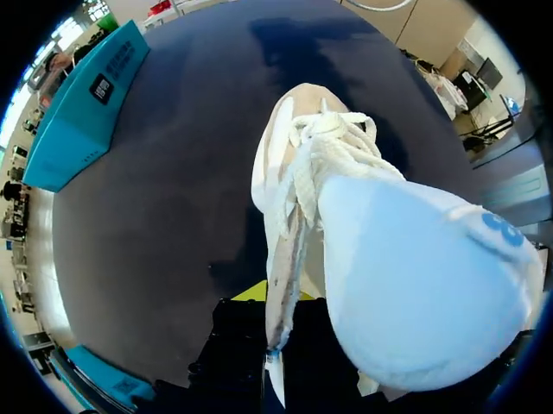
1. How far back from the lens is pixel column 212, row 220? I need it in centimeters. No need to be exact. Reply in plain English.
I'd say 18 cm.
2. Please compare pixel column 171, row 115 and pixel column 150, row 327 and say which is nearer to the camera. Reply in plain English.
Pixel column 150, row 327 is in front.
3. How far does pixel column 159, row 258 lie from the point of view of this shot? I need it in centimeters. No need to be exact. Reply in plain English.
18 cm from the camera.
4. how far away is pixel column 215, row 164 from the camera in this shot
I need it in centimeters. No need to be exact. Reply in plain English.
It's about 19 cm away.
5. How far does the camera sit from pixel column 425, row 154? I need it in centimeters. No need to be exact. Reply in plain English.
18 cm, roughly.
6. Calculate the distance from pixel column 171, row 115 to pixel column 150, row 327. I need it in centimeters. No need to be exact. Reply in plain English.
It's about 29 cm.
7. Pixel column 414, row 152: less than 10 cm from camera?
No.
